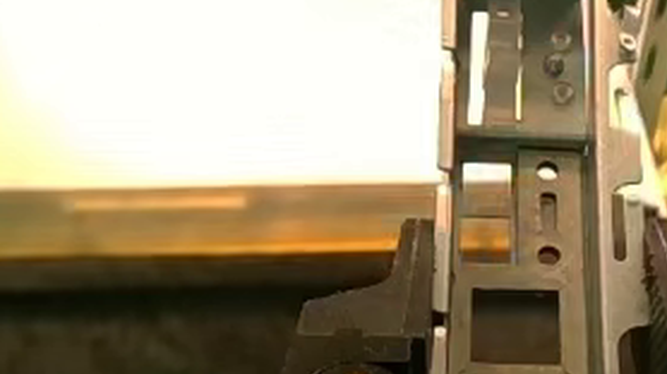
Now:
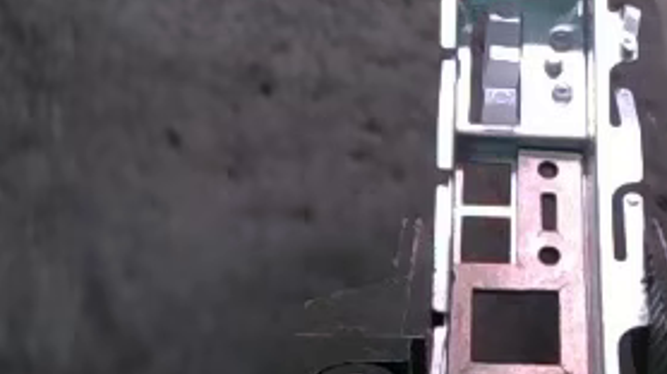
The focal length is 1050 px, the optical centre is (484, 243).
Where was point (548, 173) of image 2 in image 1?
moved
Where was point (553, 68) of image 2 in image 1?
moved
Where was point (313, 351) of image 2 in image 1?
on the gripper
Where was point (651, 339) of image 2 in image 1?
on the gripper
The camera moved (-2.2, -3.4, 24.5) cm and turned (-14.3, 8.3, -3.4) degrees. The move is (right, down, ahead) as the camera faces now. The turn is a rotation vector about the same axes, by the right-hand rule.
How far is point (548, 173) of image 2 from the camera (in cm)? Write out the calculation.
Same point in image 1: it moved, so can't triangulate
Depth ≈ 16.4 cm
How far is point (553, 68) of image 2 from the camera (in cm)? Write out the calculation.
Same point in image 1: it moved, so can't triangulate
Depth ≈ 17.0 cm
